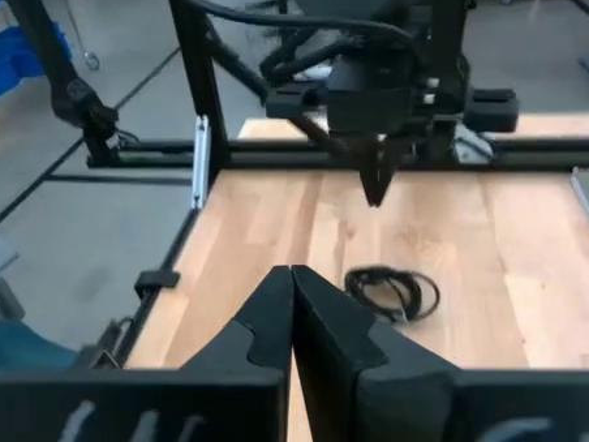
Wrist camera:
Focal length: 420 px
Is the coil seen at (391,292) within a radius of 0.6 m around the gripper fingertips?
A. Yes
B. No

A. Yes

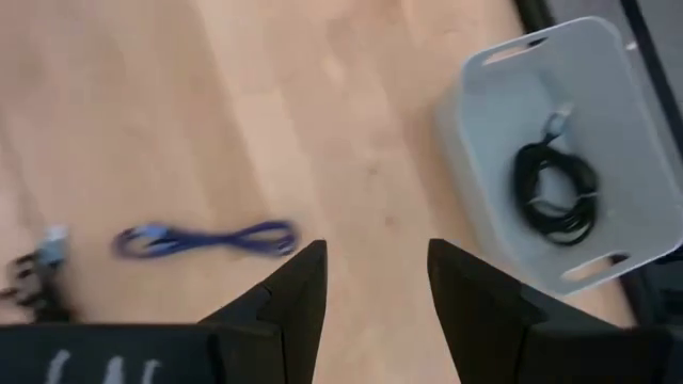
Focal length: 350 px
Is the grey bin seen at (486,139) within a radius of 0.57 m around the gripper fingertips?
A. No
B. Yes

B. Yes

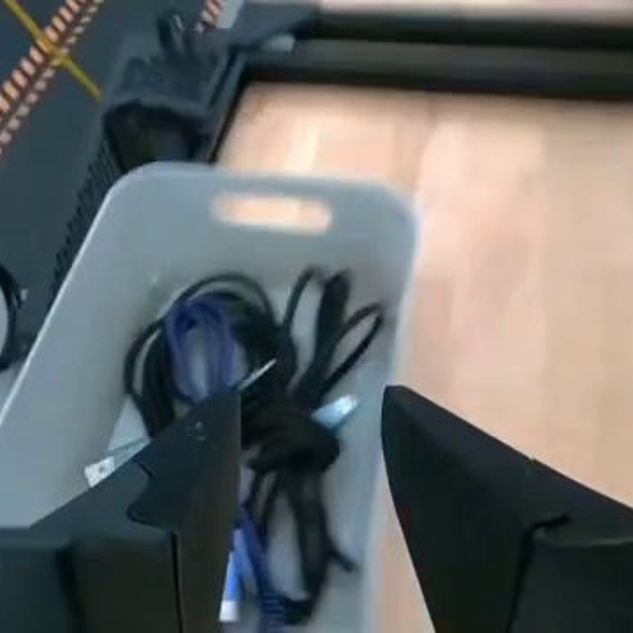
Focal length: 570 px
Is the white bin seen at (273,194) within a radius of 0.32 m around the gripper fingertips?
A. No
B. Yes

B. Yes

